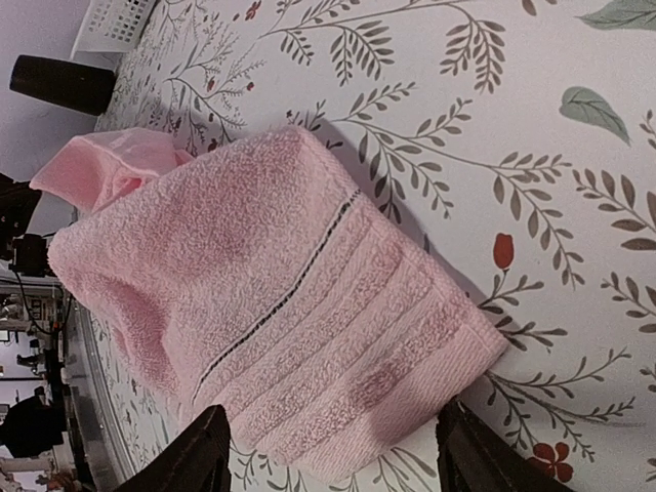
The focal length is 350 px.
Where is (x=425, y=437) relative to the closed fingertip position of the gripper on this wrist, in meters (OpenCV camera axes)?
(0.030, 0.010, 0.005)

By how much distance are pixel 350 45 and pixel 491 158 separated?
0.08m

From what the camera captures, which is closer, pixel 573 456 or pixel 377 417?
pixel 573 456

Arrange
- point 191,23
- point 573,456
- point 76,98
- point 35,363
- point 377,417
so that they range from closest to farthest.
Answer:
point 573,456 → point 377,417 → point 191,23 → point 76,98 → point 35,363

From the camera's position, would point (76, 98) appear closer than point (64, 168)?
No

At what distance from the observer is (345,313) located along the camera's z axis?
11.5 cm

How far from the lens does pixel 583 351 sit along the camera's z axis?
0.07 metres

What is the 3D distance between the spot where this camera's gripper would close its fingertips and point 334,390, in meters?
0.01

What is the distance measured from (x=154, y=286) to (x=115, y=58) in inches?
27.23

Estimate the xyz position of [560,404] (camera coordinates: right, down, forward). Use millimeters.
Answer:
(62, 43, 73)

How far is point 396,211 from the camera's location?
11.4 centimetres

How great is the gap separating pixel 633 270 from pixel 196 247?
0.17 m

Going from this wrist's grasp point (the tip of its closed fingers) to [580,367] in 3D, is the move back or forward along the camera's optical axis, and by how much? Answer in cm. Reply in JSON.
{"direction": "back", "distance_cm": 2.3}

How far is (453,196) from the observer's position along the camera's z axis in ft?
0.33

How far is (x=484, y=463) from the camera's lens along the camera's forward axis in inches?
2.41

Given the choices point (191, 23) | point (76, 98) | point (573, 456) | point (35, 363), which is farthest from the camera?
point (35, 363)

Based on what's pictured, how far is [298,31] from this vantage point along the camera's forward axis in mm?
160

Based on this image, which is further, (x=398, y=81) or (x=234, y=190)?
(x=234, y=190)

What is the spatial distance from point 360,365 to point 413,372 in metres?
0.02

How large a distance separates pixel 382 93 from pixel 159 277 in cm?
14.4

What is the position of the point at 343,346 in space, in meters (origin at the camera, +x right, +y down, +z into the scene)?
(0.005, 0.034, 0.112)

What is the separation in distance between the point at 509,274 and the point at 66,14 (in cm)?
91.0

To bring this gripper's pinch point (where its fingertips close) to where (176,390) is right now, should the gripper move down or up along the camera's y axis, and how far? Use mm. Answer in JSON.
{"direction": "down", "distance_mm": 38}

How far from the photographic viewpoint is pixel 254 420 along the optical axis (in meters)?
0.12

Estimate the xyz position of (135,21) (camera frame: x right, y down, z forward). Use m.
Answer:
(-0.308, -0.354, 0.418)

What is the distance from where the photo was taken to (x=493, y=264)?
91 mm

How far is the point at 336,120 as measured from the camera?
5.34 inches
